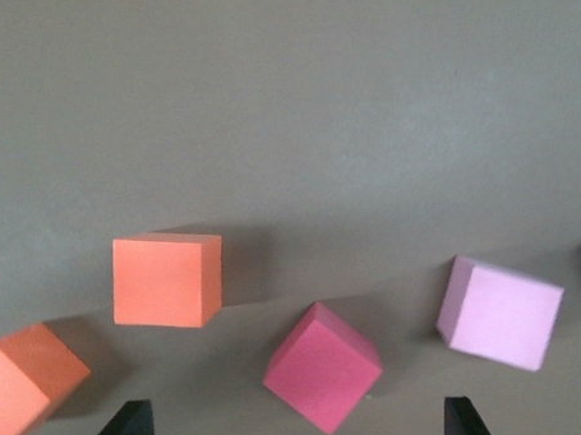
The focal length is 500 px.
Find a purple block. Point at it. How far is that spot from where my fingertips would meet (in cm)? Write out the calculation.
Where the fingertips would meet: at (299, 403), depth ≈ 16.4 cm
Purple block: at (503, 314), depth ≈ 33.4 cm
Forward = object depth - fingertip depth = 33.4 - 16.4 = 17.0 cm
Right of the fingertips ≈ 12.7 cm
Down from the fingertips ≈ 0.2 cm
Total distance = sqrt(forward^2 + right^2 + down^2) = sqrt(17.0^2 + 12.7^2 + 0.2^2) = 21.2 cm
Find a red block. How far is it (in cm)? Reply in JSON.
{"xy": [321, 368], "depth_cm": 34.0}
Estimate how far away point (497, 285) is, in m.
0.333
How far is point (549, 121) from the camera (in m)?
0.380
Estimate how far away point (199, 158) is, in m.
0.391
